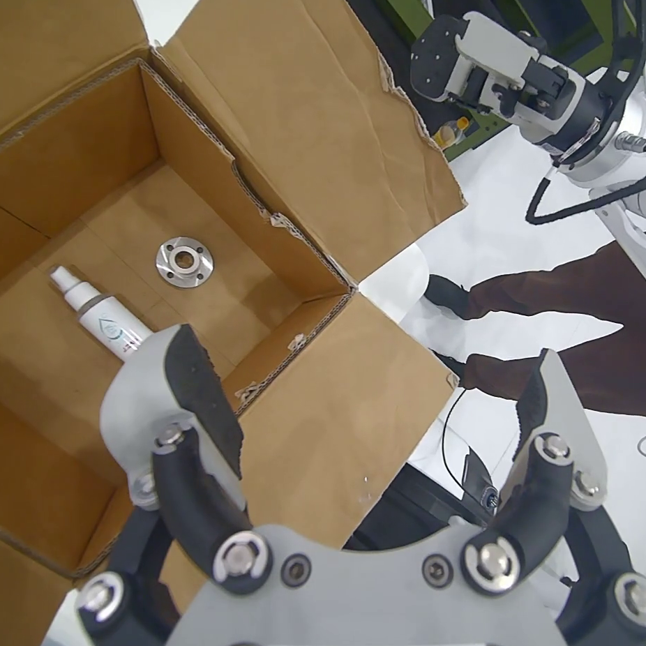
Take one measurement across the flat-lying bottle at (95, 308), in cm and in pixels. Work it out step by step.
Actual size ≈ 3.8 cm
Endpoints: (81, 325), (108, 295)
Apparent size = sqrt((108 - 81)^2 + (325 - 295)^2) = 40 px
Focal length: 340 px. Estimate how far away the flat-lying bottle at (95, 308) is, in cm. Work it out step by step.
Distance from the camera = focal length * actual size / apparent size = 340 * 3.8 / 40 = 32.3 cm
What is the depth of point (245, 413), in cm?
25.4
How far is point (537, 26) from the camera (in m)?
0.914
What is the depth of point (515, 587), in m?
0.056
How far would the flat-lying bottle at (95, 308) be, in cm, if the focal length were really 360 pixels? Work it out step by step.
Distance from the camera = focal length * actual size / apparent size = 360 * 3.8 / 40 = 34.2 cm
